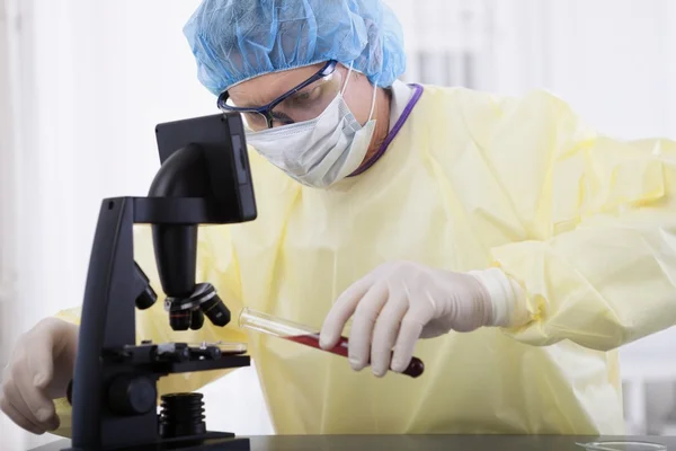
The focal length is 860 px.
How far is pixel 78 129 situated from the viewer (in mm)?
2730

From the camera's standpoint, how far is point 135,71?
2707mm

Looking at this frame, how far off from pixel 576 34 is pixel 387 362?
1.82 m

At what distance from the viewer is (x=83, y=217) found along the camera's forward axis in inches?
108

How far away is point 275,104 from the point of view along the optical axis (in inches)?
52.1

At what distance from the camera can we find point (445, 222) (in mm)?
1394

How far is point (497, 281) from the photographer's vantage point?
1124 millimetres

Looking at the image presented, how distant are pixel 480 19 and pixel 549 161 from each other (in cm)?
134

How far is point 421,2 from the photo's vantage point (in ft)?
8.50

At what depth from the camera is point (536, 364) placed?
135 centimetres

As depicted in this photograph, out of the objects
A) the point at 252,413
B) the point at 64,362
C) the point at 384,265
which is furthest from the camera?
the point at 252,413

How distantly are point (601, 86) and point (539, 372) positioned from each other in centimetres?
145

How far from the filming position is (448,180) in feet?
4.61

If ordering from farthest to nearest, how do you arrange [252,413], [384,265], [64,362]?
[252,413]
[64,362]
[384,265]

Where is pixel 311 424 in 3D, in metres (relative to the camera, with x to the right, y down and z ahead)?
(-0.05, 0.34, 1.50)

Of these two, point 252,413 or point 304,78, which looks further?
point 252,413

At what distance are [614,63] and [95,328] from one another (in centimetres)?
203

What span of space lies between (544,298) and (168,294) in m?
0.47

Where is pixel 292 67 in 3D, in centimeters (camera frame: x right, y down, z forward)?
(-7, -25, 134)

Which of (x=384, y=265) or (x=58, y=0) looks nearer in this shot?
(x=384, y=265)

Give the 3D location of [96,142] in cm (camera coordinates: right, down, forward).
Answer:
(-76, -26, 272)

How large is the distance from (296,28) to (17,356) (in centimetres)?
63
